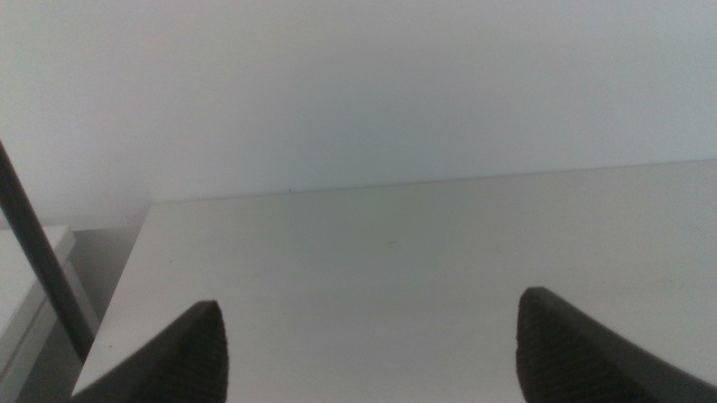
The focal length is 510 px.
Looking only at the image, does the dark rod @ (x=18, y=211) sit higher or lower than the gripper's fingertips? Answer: higher
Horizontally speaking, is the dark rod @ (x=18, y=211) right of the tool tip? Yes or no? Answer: no
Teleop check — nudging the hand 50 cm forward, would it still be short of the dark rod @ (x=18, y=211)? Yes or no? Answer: no
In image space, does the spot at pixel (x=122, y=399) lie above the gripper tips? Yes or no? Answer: no
